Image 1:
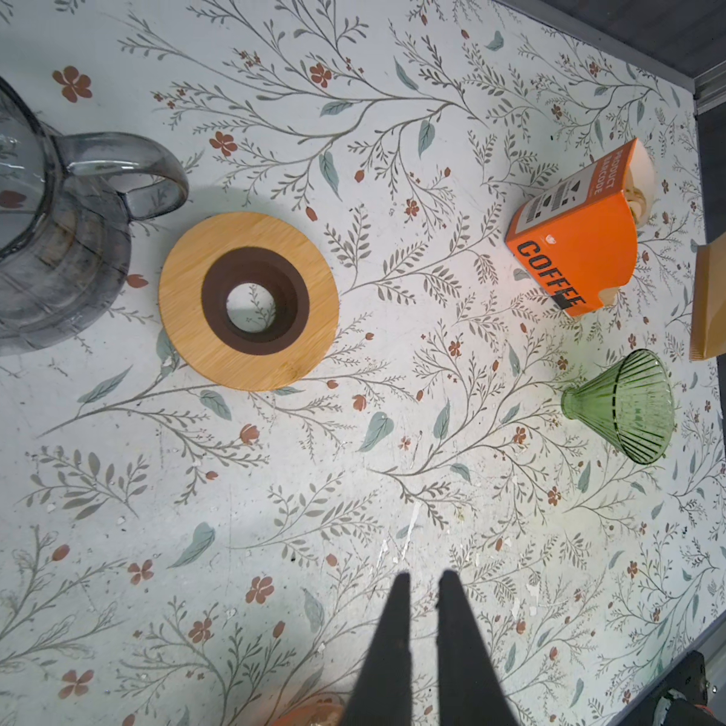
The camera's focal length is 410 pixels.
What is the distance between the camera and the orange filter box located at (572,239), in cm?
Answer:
34.1 cm
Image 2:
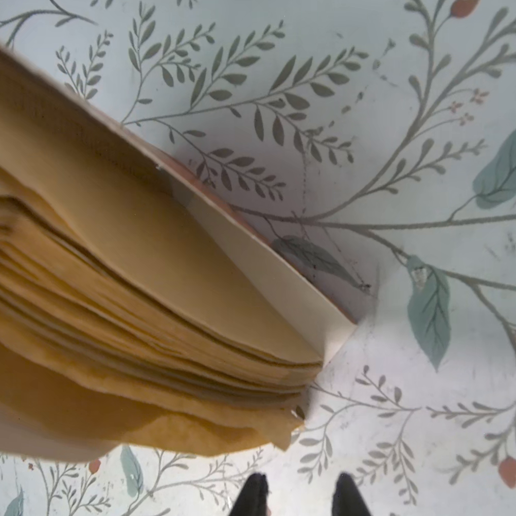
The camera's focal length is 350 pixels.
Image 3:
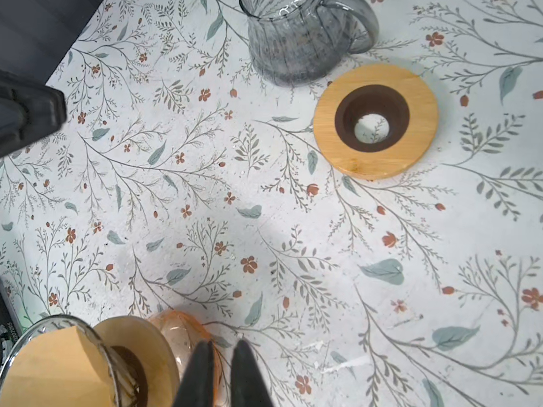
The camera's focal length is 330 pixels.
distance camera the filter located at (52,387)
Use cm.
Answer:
23.0 cm
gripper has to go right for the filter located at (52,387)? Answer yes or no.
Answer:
no
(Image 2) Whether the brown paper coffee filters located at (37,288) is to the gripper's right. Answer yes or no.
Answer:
no
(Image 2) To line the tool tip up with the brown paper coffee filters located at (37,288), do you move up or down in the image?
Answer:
up
